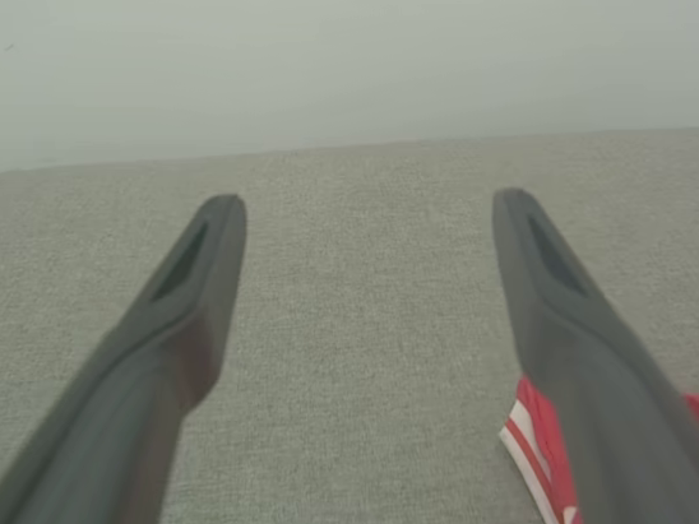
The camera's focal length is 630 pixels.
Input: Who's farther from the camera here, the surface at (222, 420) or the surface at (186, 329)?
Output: surface at (222, 420)
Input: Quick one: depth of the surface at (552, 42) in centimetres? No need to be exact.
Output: 63
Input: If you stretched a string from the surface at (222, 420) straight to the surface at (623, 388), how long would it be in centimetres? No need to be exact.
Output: 24
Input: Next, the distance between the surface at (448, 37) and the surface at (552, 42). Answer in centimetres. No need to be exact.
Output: 11
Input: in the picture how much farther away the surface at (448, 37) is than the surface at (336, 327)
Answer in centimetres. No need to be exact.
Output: 30
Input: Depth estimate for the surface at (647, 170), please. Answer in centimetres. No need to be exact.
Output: 43
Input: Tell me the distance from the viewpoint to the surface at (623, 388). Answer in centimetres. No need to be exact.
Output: 7
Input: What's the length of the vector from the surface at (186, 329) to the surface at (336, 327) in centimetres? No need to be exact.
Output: 24
